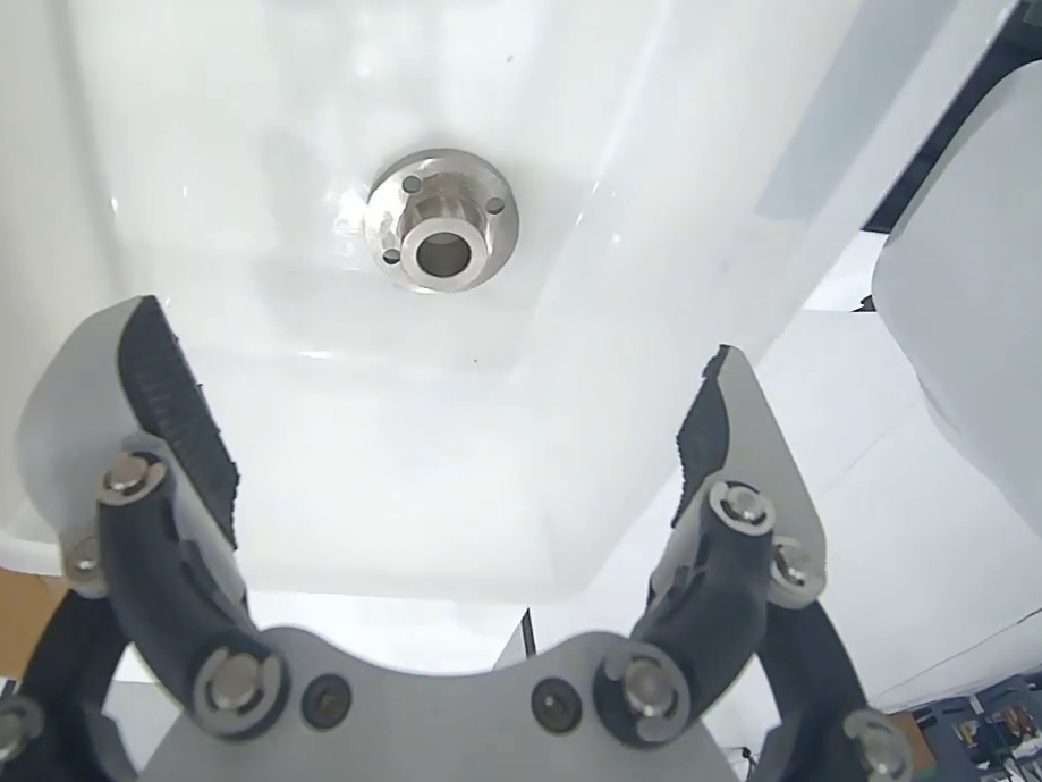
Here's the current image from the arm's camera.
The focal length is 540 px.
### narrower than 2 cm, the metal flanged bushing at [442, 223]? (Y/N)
N

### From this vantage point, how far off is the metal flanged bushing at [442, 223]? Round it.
18 cm

